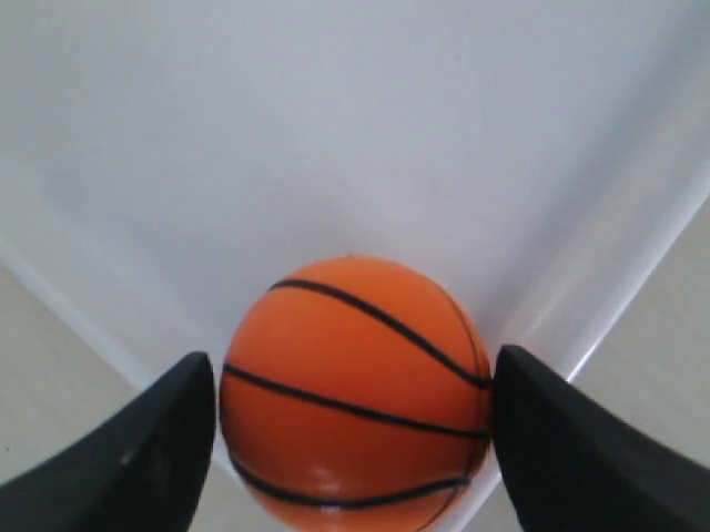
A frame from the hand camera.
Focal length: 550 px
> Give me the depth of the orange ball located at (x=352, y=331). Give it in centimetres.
approximately 10.1 centimetres
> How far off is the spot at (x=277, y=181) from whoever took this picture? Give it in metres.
approximately 0.162 metres
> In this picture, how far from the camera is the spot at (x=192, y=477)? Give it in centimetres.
approximately 7.2 centimetres
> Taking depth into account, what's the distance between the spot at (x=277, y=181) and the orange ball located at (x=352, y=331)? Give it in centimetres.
approximately 7.3 centimetres
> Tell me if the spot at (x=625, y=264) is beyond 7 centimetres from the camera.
yes
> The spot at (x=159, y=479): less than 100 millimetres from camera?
yes
